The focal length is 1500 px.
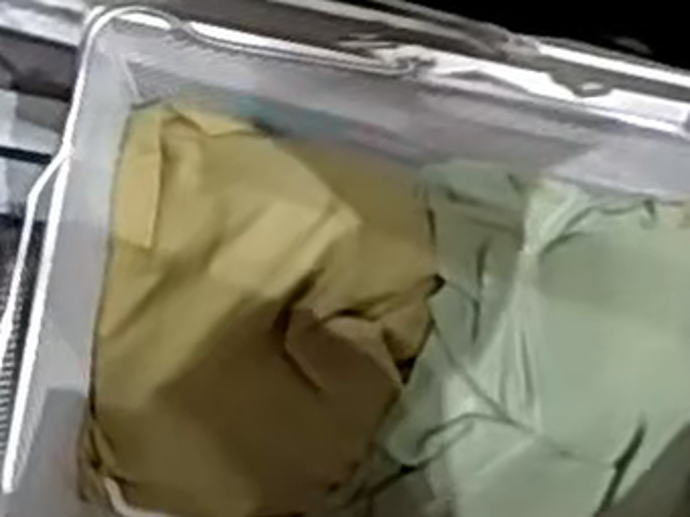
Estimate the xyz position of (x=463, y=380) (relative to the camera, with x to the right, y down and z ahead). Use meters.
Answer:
(0.052, 0.054, 0.665)

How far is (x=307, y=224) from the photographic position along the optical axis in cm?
62.3

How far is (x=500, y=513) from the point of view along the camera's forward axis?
0.661m

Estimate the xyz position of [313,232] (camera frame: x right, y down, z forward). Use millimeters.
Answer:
(-13, -11, 623)

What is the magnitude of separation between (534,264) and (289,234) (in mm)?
118

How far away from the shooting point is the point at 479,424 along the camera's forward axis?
0.667m

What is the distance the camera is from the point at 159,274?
25.67 inches

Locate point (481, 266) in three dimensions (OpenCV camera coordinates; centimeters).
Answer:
(5.9, 0.4, 66.0)

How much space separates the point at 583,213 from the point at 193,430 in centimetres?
19.8

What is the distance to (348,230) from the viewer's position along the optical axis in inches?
24.56

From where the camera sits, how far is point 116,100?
633 mm

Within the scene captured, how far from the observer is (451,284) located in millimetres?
660

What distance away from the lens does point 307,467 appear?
657 millimetres

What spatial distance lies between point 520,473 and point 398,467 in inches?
2.09

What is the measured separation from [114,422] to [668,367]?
240 mm

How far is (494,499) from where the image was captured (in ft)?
2.173

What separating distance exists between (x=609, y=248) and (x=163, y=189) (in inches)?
7.75

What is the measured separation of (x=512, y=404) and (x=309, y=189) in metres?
0.131
